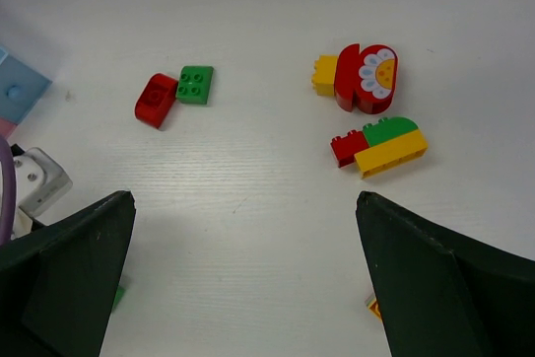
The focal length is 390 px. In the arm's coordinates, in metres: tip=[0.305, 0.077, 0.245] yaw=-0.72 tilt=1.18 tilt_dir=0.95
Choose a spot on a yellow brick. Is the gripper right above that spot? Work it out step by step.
Yellow brick: at (409, 146)
Where the gripper would land: (306, 243)
Gap right in the image ≈ 0.100 m
Gap up in the image ≈ 0.082 m
Image right, in the arm's axes = (cos(yaw), sin(yaw)) = (cos(-0.72), sin(-0.72)) = (0.752, -0.659)
Image up, in the arm's axes = (-sin(yaw), cos(yaw)) = (0.659, 0.752)
Move = gap right × image right + gap up × image up = 0.100 × (0.752, -0.659) + 0.082 × (0.659, 0.752) = (0.129, -0.004) m
Goal = tip + move = (0.305, 0.077) + (0.129, -0.004) = (0.434, 0.073) m
Distance to move = √(0.129² + (-0.004)²) = 0.129 m
Lined up (within 0.02 m)? 0.129 ≥ 0.02, so no
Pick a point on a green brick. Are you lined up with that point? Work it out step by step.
Green brick: at (194, 83)
Where the gripper would land: (306, 243)
Gap right in the image ≈ -0.116 m
Gap up in the image ≈ 0.178 m
Image right, in the arm's axes = (cos(yaw), sin(yaw)) = (cos(-0.72), sin(-0.72)) = (0.752, -0.659)
Image up, in the arm's axes = (-sin(yaw), cos(yaw)) = (0.659, 0.752)
Move = gap right × image right + gap up × image up = -0.116 × (0.752, -0.659) + 0.178 × (0.659, 0.752) = (0.030, 0.210) m
Goal = tip + move = (0.305, 0.077) + (0.030, 0.210) = (0.335, 0.287) m
Distance to move = √(0.030² + 0.210²) = 0.212 m
Lined up (within 0.02 m)? 0.212 ≥ 0.02, so no
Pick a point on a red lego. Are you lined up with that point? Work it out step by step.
Red lego: at (158, 98)
Where the gripper would land: (306, 243)
Gap right in the image ≈ -0.158 m
Gap up in the image ≈ 0.162 m
Image right, in the arm's axes = (cos(yaw), sin(yaw)) = (cos(-0.72), sin(-0.72)) = (0.752, -0.659)
Image up, in the arm's axes = (-sin(yaw), cos(yaw)) = (0.659, 0.752)
Move = gap right × image right + gap up × image up = -0.158 × (0.752, -0.659) + 0.162 × (0.659, 0.752) = (-0.012, 0.226) m
Goal = tip + move = (0.305, 0.077) + (-0.012, 0.226) = (0.293, 0.303) m
Distance to move = √((-0.012)² + 0.226²) = 0.226 m
Lined up (within 0.02 m)? 0.226 ≥ 0.02, so no
